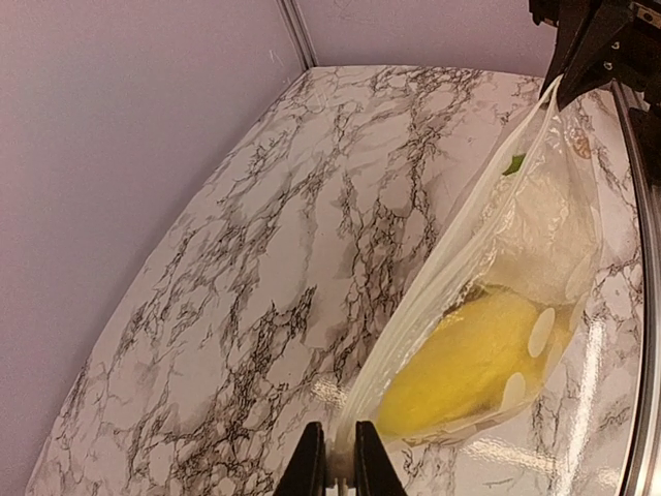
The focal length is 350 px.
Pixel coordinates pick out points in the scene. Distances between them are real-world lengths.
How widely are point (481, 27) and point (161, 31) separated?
607 millimetres

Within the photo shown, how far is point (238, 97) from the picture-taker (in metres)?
0.659

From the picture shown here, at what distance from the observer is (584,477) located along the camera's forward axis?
0.707 ft

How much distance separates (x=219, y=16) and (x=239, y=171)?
332 millimetres

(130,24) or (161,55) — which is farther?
(161,55)

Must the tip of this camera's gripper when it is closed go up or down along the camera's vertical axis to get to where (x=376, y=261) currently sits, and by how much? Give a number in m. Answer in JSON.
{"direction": "up", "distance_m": 0.045}

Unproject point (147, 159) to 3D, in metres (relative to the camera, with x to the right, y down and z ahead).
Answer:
(-0.322, -0.162, 0.518)

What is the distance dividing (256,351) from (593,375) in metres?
0.365

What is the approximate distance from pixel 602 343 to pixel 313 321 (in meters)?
0.319

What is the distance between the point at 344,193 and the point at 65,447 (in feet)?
1.923

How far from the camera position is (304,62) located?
0.804 meters

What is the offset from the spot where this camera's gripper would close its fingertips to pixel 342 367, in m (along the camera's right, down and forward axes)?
(0.005, 0.063, 0.257)

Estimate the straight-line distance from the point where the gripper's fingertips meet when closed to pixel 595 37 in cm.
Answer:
22.8

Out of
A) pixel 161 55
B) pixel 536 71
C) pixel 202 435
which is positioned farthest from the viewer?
pixel 536 71

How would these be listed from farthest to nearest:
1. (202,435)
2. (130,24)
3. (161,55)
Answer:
(161,55)
(130,24)
(202,435)

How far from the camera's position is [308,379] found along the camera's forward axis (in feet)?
1.154

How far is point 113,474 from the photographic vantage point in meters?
0.328

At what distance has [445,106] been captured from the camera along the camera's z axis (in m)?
0.556

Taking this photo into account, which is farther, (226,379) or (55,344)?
(55,344)

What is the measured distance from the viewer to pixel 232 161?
62.8 centimetres

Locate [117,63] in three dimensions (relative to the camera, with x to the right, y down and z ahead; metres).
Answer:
(-0.347, -0.302, 0.418)

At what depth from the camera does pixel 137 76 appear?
0.459m

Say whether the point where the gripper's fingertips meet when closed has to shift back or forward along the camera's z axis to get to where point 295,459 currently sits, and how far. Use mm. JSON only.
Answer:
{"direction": "back", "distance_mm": 21}

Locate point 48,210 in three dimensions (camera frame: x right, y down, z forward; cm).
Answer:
(-41.9, -6.5, 38.3)

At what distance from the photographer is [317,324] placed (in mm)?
386

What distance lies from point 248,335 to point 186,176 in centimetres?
35.7

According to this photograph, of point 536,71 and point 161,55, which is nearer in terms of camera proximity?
point 161,55
